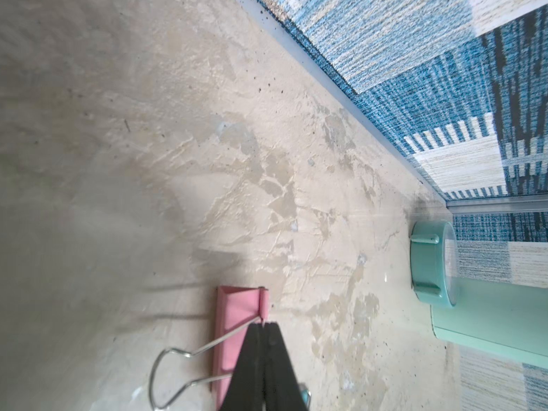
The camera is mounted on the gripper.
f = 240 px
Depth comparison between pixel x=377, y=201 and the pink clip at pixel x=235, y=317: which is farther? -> Pixel x=377, y=201.
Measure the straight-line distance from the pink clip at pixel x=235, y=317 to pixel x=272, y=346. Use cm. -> Around 4.3 cm.
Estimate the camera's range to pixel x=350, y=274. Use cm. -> Around 22.8 cm.
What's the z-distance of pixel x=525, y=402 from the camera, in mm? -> Around 526 mm.
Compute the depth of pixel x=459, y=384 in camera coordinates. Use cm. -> Around 53.8 cm.
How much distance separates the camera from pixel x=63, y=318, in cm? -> Around 8.0 cm.
